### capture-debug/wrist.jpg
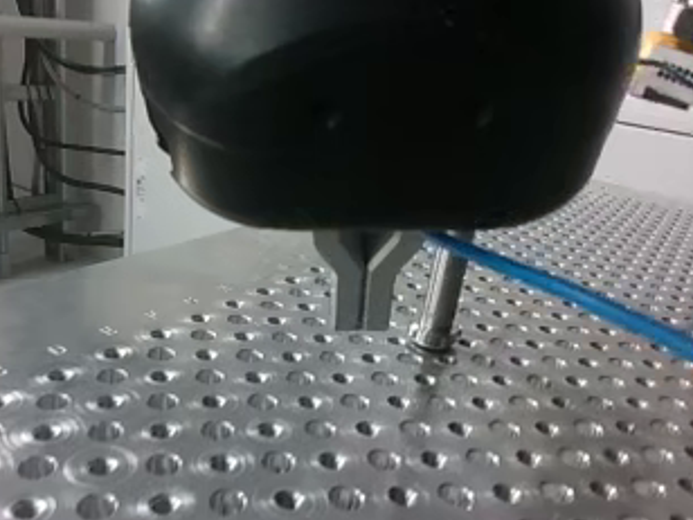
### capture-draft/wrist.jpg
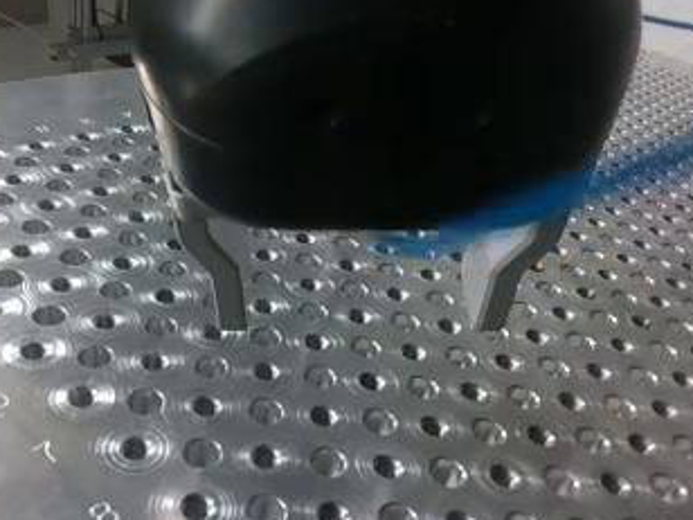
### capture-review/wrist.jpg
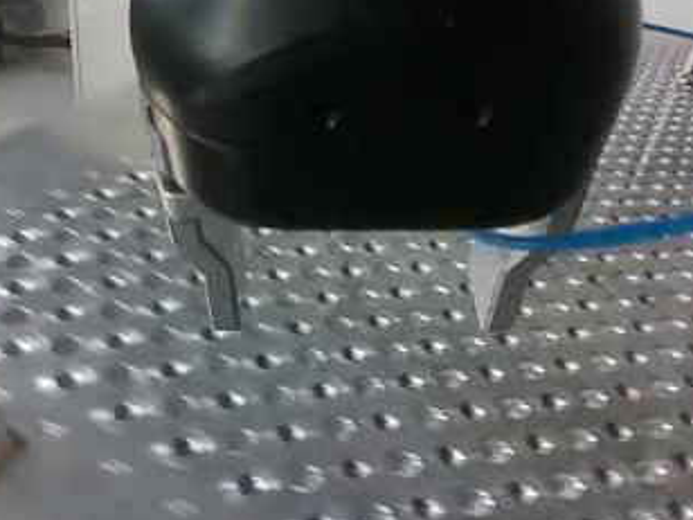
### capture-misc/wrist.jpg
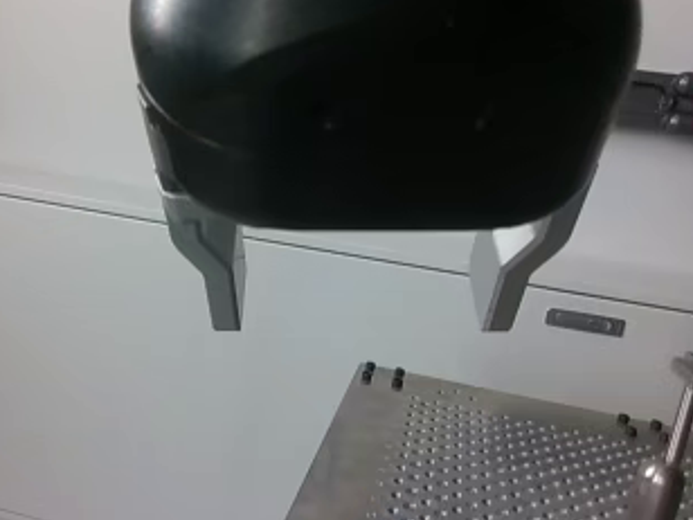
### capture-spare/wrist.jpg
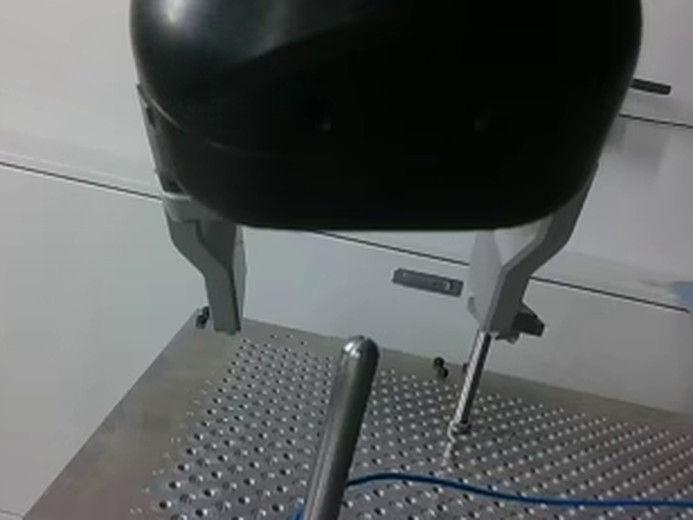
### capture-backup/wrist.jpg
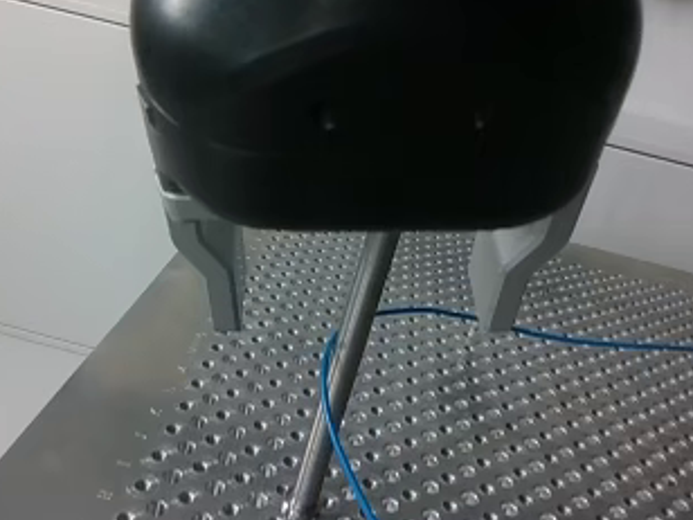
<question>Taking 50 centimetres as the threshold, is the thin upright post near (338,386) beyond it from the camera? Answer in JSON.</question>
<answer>{"answer": false}</answer>
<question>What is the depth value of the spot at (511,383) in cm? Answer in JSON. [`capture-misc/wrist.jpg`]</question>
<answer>{"answer_cm": 113.1}</answer>
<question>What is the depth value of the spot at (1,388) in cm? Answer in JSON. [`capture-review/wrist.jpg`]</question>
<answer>{"answer_cm": 18.0}</answer>
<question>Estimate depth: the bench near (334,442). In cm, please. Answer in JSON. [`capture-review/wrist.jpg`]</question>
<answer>{"answer_cm": 18.6}</answer>
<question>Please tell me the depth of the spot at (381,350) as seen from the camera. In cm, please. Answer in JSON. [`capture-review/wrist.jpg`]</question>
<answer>{"answer_cm": 22.1}</answer>
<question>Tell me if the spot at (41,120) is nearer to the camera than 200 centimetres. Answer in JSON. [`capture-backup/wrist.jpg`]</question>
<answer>{"answer": true}</answer>
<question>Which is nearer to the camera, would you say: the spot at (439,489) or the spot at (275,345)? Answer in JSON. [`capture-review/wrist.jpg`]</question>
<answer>{"answer": "spot at (439,489)"}</answer>
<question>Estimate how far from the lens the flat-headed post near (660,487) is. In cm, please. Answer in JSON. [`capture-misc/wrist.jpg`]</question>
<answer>{"answer_cm": 18.7}</answer>
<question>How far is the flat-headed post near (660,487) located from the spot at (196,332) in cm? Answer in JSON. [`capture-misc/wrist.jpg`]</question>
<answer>{"answer_cm": 108.5}</answer>
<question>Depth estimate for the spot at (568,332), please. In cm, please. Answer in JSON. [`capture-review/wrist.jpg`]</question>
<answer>{"answer_cm": 24.9}</answer>
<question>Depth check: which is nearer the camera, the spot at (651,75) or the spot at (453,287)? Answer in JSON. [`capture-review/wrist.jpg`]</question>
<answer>{"answer": "spot at (453,287)"}</answer>
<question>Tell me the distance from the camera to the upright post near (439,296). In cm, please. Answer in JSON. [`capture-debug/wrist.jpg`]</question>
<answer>{"answer_cm": 24.5}</answer>
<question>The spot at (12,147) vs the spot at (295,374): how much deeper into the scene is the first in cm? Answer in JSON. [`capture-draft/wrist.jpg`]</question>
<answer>{"answer_cm": 7.2}</answer>
